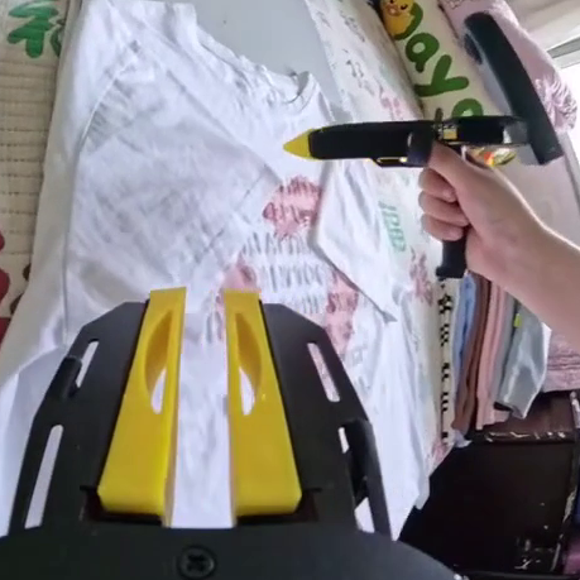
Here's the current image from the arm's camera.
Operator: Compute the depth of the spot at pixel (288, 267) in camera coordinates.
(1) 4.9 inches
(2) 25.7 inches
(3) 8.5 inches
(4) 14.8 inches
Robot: 4
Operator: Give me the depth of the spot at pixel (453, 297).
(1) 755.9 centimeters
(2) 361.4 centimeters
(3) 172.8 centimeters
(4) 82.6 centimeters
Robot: 4
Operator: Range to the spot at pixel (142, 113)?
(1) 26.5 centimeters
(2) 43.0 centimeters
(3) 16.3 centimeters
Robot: 1
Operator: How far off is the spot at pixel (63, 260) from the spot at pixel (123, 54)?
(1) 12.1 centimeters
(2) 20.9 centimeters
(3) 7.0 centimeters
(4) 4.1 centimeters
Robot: 2
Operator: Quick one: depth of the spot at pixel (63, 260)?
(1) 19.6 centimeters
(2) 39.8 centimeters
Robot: 1
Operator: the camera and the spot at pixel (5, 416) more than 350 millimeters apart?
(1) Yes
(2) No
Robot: 2
